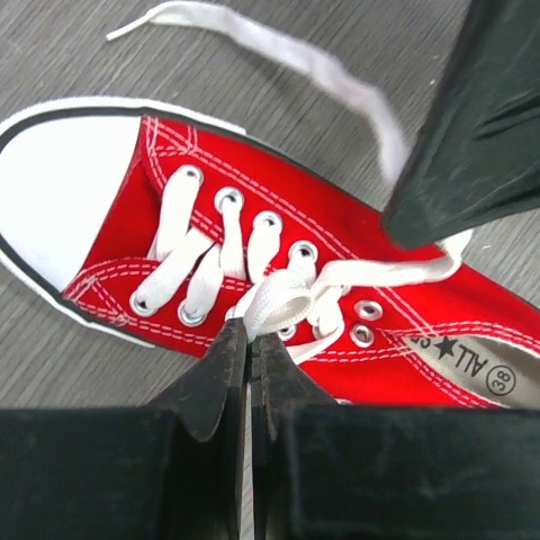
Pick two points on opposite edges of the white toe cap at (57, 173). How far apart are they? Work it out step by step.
Real span ≈ 5.8 cm
Edges: (18, 254), (85, 116)
Span in pixels = √((85 - 18)² + (254 - 116)²) = 153 px
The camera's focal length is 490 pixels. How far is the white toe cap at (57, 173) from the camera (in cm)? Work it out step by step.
Depth = focal length × real span / span in pixels = 490 × 5.8 / 153 = 18.6 cm
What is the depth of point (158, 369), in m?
0.207
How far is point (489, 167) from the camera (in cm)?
12.3
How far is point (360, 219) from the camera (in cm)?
17.6
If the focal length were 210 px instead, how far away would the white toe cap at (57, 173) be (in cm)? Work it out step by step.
Depth = focal length × real span / span in pixels = 210 × 5.8 / 153 = 8.0 cm
